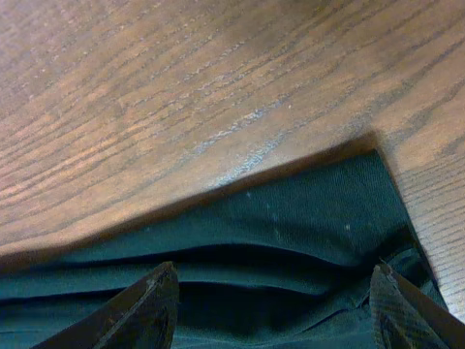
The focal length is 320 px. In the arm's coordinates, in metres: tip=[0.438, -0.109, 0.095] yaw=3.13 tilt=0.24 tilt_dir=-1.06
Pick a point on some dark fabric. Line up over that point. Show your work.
Dark fabric: at (276, 250)
Going straight down, the gripper lands at: (295, 193)
Offset right in the picture ~ -0.013 m
Offset up in the picture ~ -0.039 m
Picture right, in the arm's axes = (cos(yaw), sin(yaw)) = (cos(3.13), sin(3.13)) = (-1.000, 0.012)
Picture up, in the arm's axes = (-sin(yaw), cos(yaw)) = (-0.012, -1.000)
Move = offset right * picture right + offset up * picture up = -0.013 * (-1.000, 0.012) + (-0.039) * (-0.012, -1.000) = (0.013, 0.039) m
Target = tip + move = (0.438, -0.109) + (0.013, 0.039) = (0.451, -0.070) m
Length of the move = sqrt(0.013**2 + 0.039**2) = 0.041 m
Lined up already (within 0.02 m)? 0.041 >= 0.02, so no
